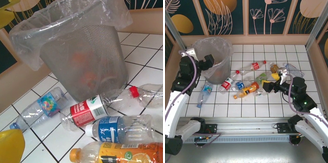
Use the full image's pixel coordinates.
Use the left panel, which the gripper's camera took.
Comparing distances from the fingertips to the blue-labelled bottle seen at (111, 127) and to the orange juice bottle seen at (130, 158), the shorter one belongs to the orange juice bottle.
